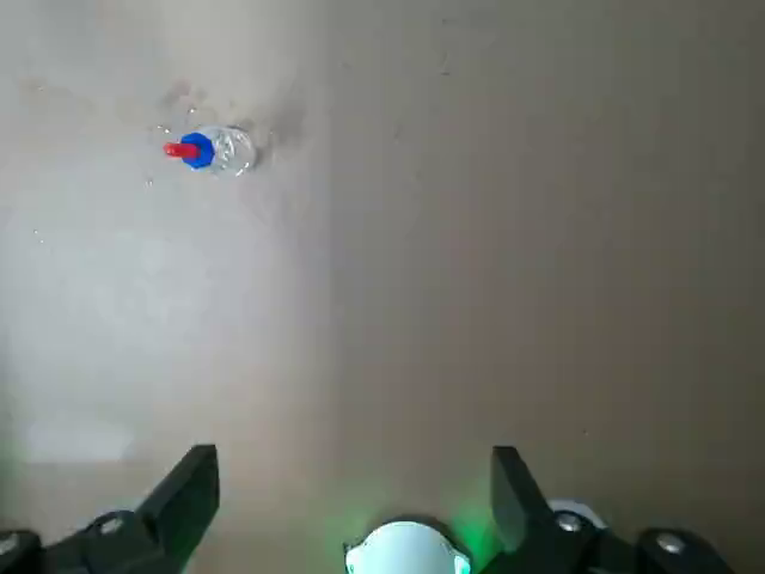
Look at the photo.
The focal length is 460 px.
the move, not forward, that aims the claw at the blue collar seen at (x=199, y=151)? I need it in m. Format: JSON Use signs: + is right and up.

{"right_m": -0.182, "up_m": 0.158}

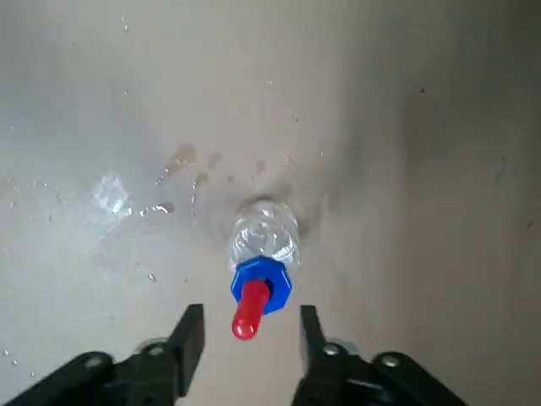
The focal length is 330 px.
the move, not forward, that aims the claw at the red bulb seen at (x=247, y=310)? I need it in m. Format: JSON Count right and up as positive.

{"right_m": -0.004, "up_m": 0.000}

